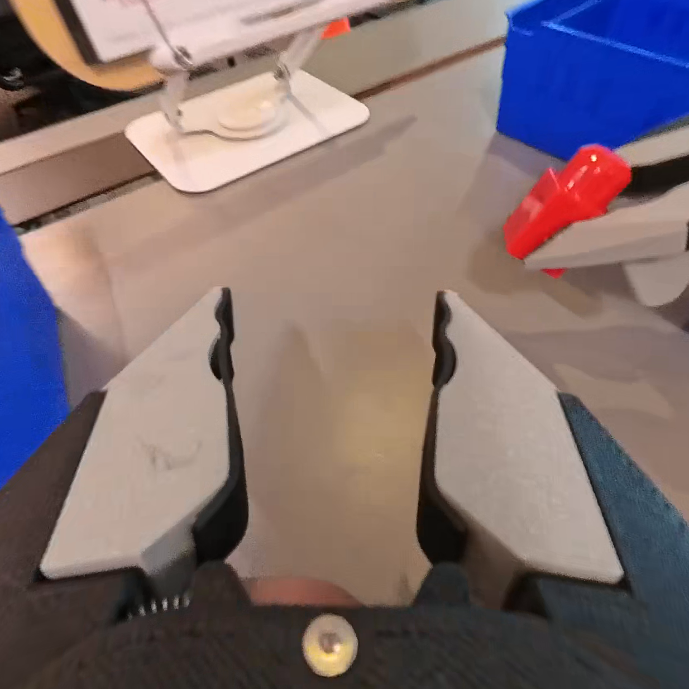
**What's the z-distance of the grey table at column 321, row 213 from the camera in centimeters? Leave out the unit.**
38.2

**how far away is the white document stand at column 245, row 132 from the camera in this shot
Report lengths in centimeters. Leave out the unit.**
44.7

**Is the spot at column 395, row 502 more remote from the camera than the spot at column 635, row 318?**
no

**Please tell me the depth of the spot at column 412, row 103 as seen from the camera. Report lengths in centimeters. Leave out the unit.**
49.1

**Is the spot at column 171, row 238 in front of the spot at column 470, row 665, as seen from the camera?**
no

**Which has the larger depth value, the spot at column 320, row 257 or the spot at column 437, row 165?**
spot at column 437, row 165

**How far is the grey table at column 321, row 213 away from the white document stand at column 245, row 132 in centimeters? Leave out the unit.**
14.6

